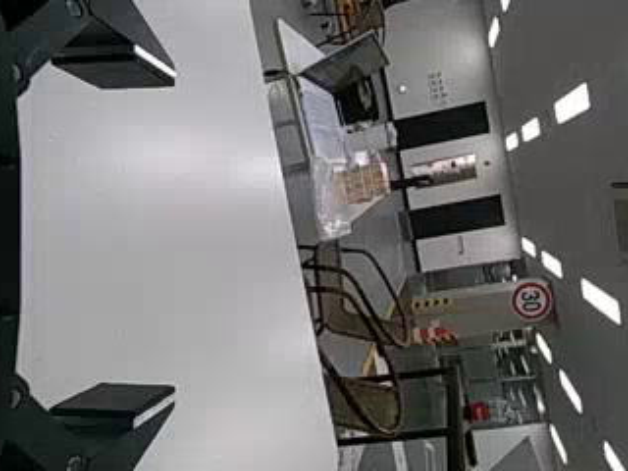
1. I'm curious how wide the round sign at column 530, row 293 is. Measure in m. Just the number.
0.43
